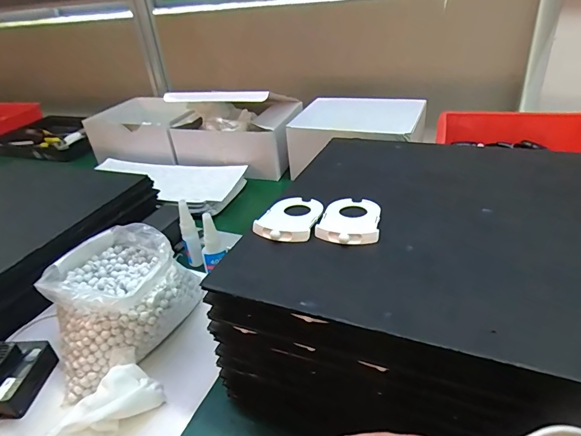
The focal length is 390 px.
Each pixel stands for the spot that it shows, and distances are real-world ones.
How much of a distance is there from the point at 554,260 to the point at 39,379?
52.7 cm

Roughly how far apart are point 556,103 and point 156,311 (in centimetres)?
111.0

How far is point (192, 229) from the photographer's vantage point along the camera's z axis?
0.58m

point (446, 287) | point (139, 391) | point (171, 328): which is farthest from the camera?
point (171, 328)

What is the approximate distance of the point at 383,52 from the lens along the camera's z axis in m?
1.63

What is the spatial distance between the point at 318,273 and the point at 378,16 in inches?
59.37

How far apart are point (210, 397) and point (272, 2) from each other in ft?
5.50

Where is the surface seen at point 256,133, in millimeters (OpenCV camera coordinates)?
(-69, -172, 792)

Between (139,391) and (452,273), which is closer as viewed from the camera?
(452,273)

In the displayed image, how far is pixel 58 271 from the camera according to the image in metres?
0.46

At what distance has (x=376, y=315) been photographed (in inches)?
11.30

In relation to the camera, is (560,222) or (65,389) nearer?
(560,222)

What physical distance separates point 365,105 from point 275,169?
0.23m

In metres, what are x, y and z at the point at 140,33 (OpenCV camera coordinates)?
(-0.402, -0.496, 1.047)

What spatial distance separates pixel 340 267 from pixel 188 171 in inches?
22.43

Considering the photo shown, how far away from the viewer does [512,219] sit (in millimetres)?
373

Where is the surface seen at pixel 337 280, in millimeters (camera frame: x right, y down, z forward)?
(39, 52, 323)

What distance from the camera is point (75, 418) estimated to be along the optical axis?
36.3 cm

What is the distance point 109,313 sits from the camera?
40.6 centimetres

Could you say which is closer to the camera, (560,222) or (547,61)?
(560,222)

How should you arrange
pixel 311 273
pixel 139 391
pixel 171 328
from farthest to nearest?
1. pixel 171 328
2. pixel 139 391
3. pixel 311 273

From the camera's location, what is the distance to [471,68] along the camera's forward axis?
1462mm

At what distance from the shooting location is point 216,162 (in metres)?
0.85
